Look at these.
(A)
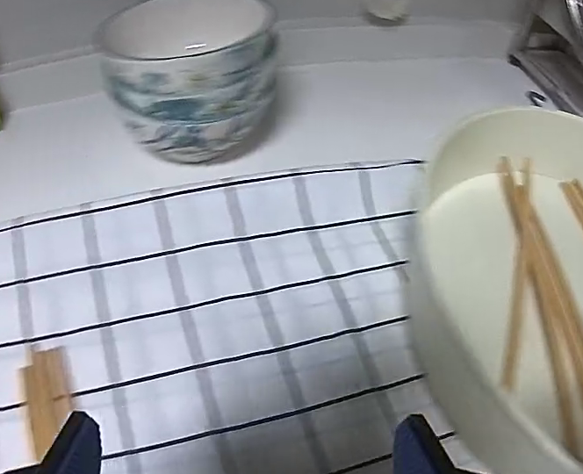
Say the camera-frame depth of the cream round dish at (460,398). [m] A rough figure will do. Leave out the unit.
0.25
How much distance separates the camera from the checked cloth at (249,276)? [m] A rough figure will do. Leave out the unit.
0.33
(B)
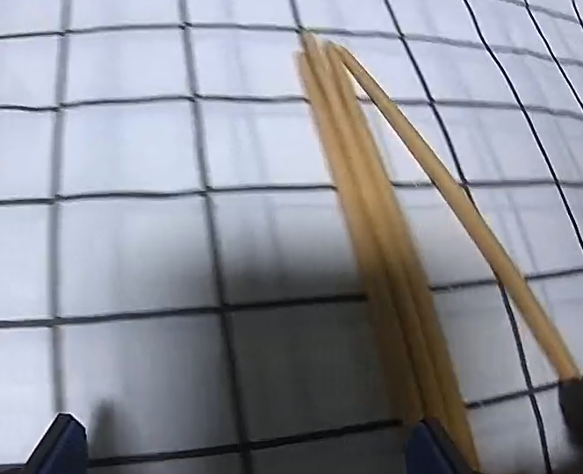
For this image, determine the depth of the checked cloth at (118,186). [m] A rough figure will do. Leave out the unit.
0.16
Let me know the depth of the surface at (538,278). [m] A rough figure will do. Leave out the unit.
0.18
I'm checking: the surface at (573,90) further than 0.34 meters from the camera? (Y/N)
N.
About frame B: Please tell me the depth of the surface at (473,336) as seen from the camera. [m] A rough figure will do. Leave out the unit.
0.16
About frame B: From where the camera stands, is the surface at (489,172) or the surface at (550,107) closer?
surface at (489,172)
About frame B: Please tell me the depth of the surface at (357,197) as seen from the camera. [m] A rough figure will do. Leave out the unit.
0.18
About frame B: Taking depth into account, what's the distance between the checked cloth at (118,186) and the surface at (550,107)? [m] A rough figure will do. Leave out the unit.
0.20
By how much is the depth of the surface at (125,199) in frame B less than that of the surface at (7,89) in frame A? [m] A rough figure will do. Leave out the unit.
0.24
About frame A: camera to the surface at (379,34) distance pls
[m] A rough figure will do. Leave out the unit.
0.50
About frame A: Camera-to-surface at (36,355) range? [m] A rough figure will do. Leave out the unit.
0.28
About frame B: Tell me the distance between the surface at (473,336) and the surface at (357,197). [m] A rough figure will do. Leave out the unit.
0.06
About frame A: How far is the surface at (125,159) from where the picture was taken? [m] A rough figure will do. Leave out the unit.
0.39
